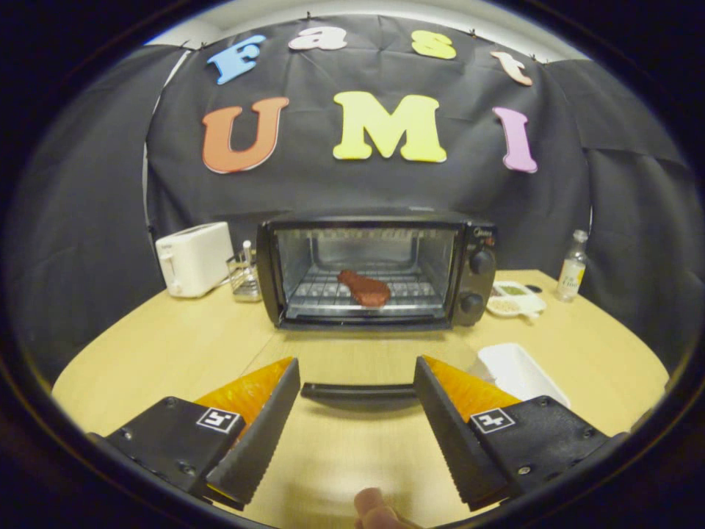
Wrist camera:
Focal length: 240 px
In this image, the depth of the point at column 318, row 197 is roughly 668mm.
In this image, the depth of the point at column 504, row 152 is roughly 590mm.
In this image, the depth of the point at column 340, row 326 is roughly 347mm.
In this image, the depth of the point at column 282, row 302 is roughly 347mm.
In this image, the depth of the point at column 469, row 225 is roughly 289mm.
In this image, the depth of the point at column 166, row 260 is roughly 419mm.
